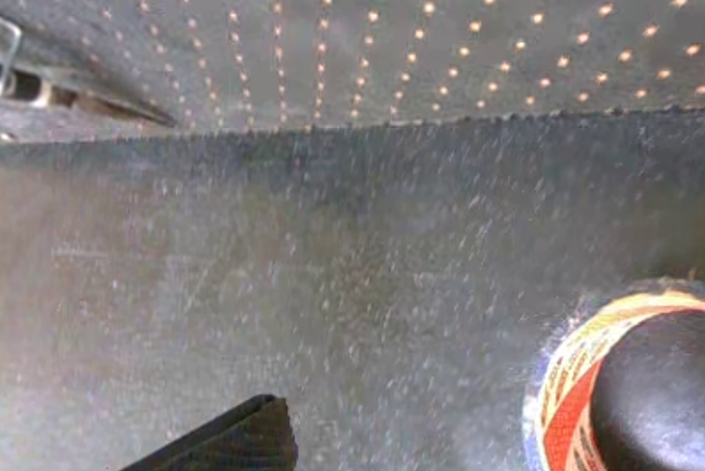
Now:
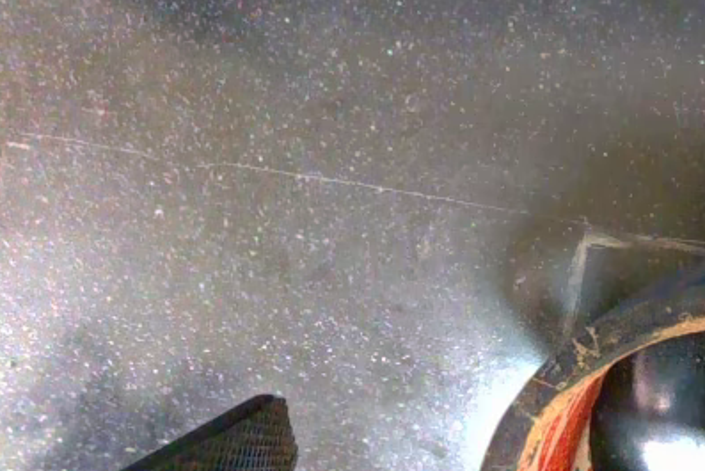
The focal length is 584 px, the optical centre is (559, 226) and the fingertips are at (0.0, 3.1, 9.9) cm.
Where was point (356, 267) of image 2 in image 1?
[449, 326]
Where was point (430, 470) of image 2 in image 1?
[494, 449]
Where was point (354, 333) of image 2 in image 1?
[447, 367]
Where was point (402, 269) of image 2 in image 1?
[477, 324]
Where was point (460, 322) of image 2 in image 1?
[512, 352]
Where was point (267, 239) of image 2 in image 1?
[394, 314]
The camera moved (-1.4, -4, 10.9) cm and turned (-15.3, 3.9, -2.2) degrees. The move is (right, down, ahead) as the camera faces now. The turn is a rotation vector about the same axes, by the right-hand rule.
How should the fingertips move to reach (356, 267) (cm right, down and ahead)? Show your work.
Match in image 1: (449, 326)
Lens distortion: small
Corrected for the turn = (449, 326) rotated by (15.3, -3.9, 2.2) degrees = (407, 164)
Disparity in y = 164 - 267 = -103 px
Pixels from centre = 164 - 226 = -62 px
Depth = (focal length · move down - pixels from centre · move ahead) / disparity = (584 · (-4) - (-62) · 10.9) / (-103) = (-2336 - (-675.8)) / (-103) = -1660.2 / (-103) = 16.1 cm
Right of the camera = (x - centre x) · depth / focal length = (356 - 559) · 16.1 / 584 = -5.6 cm
Down from the camera = (y - centre y) · depth / focal length = (267 - 226) · 16.1 / 584 = 1.1 cm
From the fingertips = (right, down, depth) - fingertips = (-5.6, 1.1, 16.1) - (0.0, 3.1, 9.9) = (-5.6, -2.0, 6.2) cm
Between the fingers? no
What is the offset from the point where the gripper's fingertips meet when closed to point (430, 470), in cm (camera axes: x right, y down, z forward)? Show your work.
Match in image 1: (494, 449)
Lens distortion: small
Corrected for the turn = (494, 449) rotated by (15.3, -3.9, 2.2) degrees = (453, 281)
Disparity in y = 281 - 470 = -189 px
Pixels from centre = 281 - 226 = 55 px
Depth = (focal length · move down - pixels from centre · move ahead) / disparity = (584 · (-4) - 55 · 10.9) / (-189) = (-2336 - 599.5) / (-189) = -2935.5 / (-189) = 15.5 cm
Right of the camera = (x - centre x) · depth / focal length = (430 - 559) · 15.5 / 584 = -3.4 cm
Down from the camera = (y - centre y) · depth / focal length = (470 - 226) · 15.5 / 584 = 6.5 cm
From the fingertips = (right, down, depth) - fingertips = (-3.4, 6.5, 15.5) - (0.0, 3.1, 9.9) = (-3.4, 3.4, 5.6) cm
Between the fingers? no
